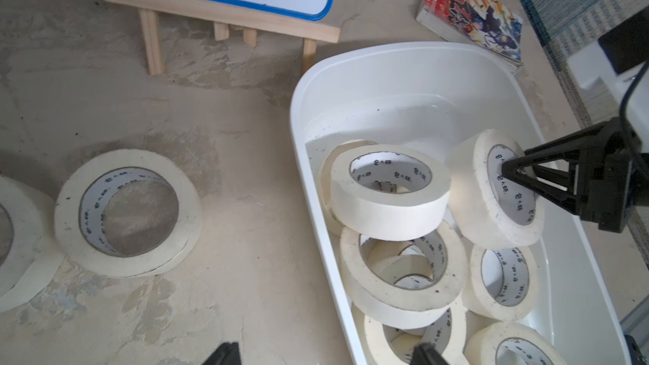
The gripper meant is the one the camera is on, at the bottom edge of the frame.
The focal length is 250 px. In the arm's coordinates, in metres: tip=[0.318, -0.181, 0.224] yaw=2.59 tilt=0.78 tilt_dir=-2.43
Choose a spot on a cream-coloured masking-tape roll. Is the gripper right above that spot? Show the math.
Cream-coloured masking-tape roll: at (389, 216)
Going straight down, the gripper lands at: (276, 308)
Gap right in the image ≈ 0.078 m
Gap up in the image ≈ 0.076 m
Image right, in the arm's axes = (cos(yaw), sin(yaw)) = (cos(2.59), sin(2.59)) = (-0.852, 0.524)
Image up, in the arm's axes = (-sin(yaw), cos(yaw)) = (-0.524, -0.852)
Move = gap right · image right + gap up · image up = 0.078 · (-0.852, 0.524) + 0.076 · (-0.524, -0.852) = (-0.106, -0.024) m
Goal = tip + move = (0.318, -0.181) + (-0.106, -0.024) = (0.212, -0.205) m
Distance to move = √((-0.106)² + (-0.024)²) = 0.109 m
Lined up (within 0.02 m)? 0.109 ≥ 0.02, so no
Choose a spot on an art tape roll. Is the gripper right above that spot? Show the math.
Art tape roll: at (121, 167)
Going straight down, the gripper lands at: (276, 308)
Gap right in the image ≈ -0.152 m
Gap up in the image ≈ 0.123 m
Image right, in the arm's axes = (cos(yaw), sin(yaw)) = (cos(2.59), sin(2.59)) = (-0.852, 0.524)
Image up, in the arm's axes = (-sin(yaw), cos(yaw)) = (-0.524, -0.852)
Move = gap right · image right + gap up · image up = -0.152 · (-0.852, 0.524) + 0.123 · (-0.524, -0.852) = (0.065, -0.184) m
Goal = tip + move = (0.318, -0.181) + (0.065, -0.184) = (0.383, -0.365) m
Distance to move = √(0.065² + (-0.184)²) = 0.195 m
Lined up (within 0.02 m)? 0.195 ≥ 0.02, so no
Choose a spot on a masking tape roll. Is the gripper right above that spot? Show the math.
Masking tape roll: at (27, 268)
Going straight down, the gripper lands at: (276, 308)
Gap right in the image ≈ -0.204 m
Gap up in the image ≈ 0.036 m
Image right, in the arm's axes = (cos(yaw), sin(yaw)) = (cos(2.59), sin(2.59)) = (-0.852, 0.524)
Image up, in the arm's axes = (-sin(yaw), cos(yaw)) = (-0.524, -0.852)
Move = gap right · image right + gap up · image up = -0.204 · (-0.852, 0.524) + 0.036 · (-0.524, -0.852) = (0.155, -0.138) m
Goal = tip + move = (0.318, -0.181) + (0.155, -0.138) = (0.473, -0.319) m
Distance to move = √(0.155² + (-0.138)²) = 0.208 m
Lined up (within 0.02 m)? 0.208 ≥ 0.02, so no
